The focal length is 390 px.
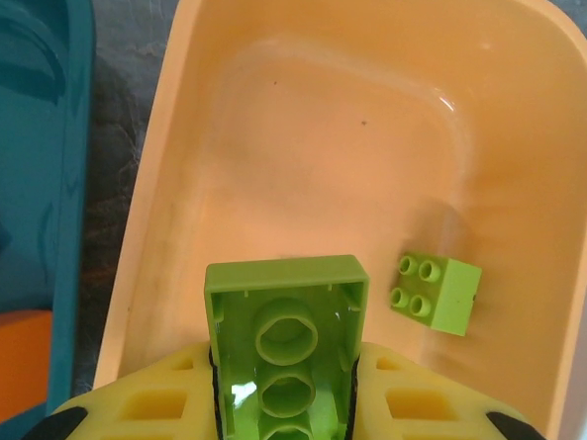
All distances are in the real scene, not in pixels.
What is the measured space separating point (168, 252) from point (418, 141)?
131 millimetres

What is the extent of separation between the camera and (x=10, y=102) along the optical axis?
0.146 m

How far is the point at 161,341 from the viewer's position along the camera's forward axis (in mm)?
163

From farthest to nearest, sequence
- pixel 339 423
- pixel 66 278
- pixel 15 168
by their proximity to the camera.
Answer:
pixel 15 168 → pixel 66 278 → pixel 339 423

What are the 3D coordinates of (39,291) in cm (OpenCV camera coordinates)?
(-10.1, 2.8, 14.9)

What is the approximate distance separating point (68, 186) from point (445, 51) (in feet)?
0.502

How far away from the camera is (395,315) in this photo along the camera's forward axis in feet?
0.645

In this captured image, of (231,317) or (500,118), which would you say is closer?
(231,317)

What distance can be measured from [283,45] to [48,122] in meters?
0.102

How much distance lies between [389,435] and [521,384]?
134 millimetres

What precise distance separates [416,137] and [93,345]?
17.6 centimetres

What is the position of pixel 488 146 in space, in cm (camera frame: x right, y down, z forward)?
(9.5, -3.6, 19.2)

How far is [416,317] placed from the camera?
179 mm

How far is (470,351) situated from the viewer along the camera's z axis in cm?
18.4

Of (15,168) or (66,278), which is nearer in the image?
(66,278)

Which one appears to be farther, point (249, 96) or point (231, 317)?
point (249, 96)

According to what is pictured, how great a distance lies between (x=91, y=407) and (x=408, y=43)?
170mm

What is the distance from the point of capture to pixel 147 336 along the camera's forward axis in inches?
6.26

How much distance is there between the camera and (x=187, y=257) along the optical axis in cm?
16.5

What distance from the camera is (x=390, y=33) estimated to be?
0.532 ft

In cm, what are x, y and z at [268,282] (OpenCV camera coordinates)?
(-0.5, 1.2, 7.2)

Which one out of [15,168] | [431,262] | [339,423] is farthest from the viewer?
[431,262]

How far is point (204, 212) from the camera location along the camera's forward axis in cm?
16.7
